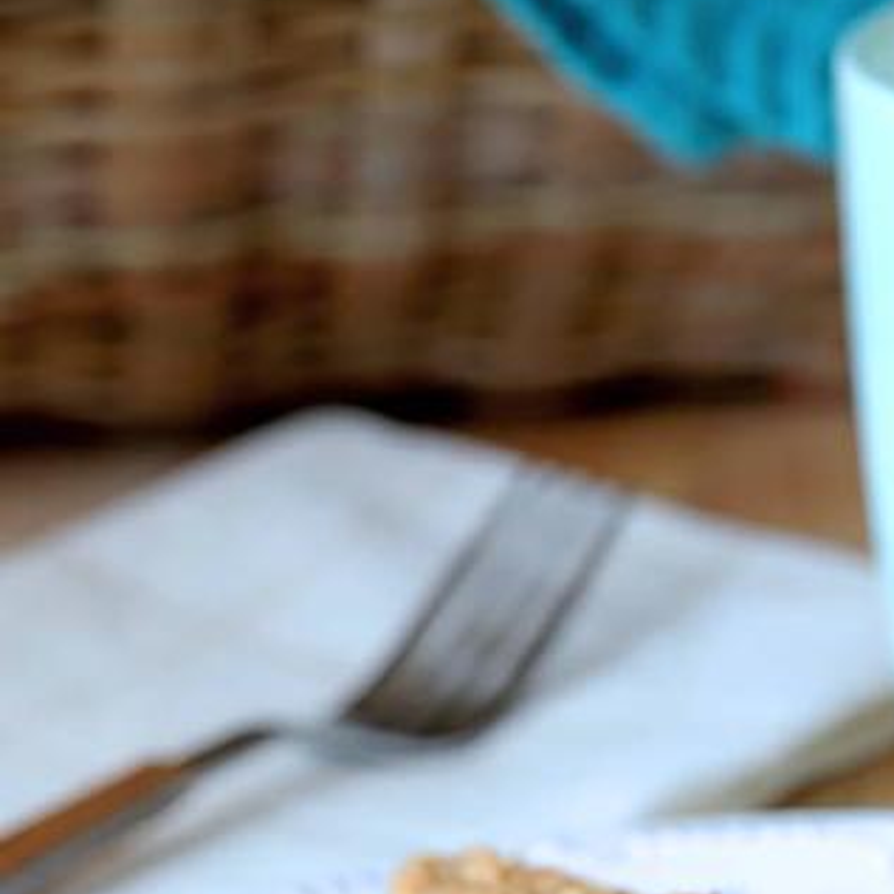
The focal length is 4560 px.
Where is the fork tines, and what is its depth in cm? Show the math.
Pixel: (494, 604)
Endpoints: (393, 731), (593, 483)
Apparent size = √((593 − 393)² + (731 − 483)²) = 319 px
Actual size ≈ 4.0 cm
Depth = focal length × actual size / apparent size = 4560 × 4.0 / 319 = 57.2 cm
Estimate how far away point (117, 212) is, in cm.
61.5
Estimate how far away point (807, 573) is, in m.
0.592
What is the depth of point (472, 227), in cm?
63.5
